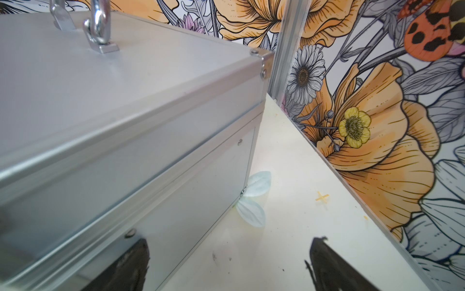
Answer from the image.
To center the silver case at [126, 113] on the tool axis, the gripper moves 0.041 m to the left and 0.072 m up.
